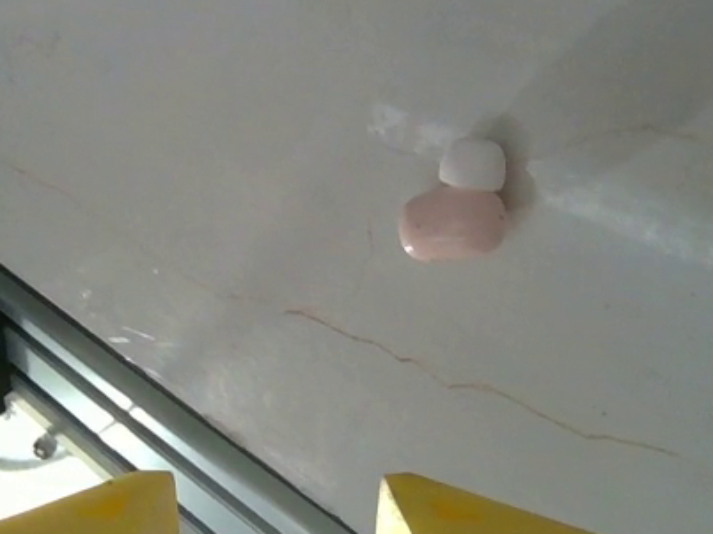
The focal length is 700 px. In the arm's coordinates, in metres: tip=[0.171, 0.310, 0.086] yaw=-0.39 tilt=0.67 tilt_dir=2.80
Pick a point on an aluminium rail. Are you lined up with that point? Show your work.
Aluminium rail: pixel (148, 416)
Where the gripper would land if lowered vertically: (497, 284)
Error right in the image ≈ -0.124 m
Error up in the image ≈ -0.106 m
Image right, in the arm's axes = (cos(yaw), sin(yaw)) = (cos(-0.39), sin(-0.39)) = (0.925, -0.380)
Image up, in the arm's axes = (-sin(yaw), cos(yaw)) = (0.380, 0.925)
Move = error right × image right + error up × image up = -0.124 × (0.925, -0.380) + (-0.106) × (0.380, 0.925) = (-0.155, -0.051) m
Goal = tip + move = (0.171, 0.310) + (-0.155, -0.051) = (0.016, 0.259) m
Length of the move = √((-0.155)² + (-0.051)²) = 0.163 m
Lined up (within 0.02 m)? 0.163 ≥ 0.02, so no
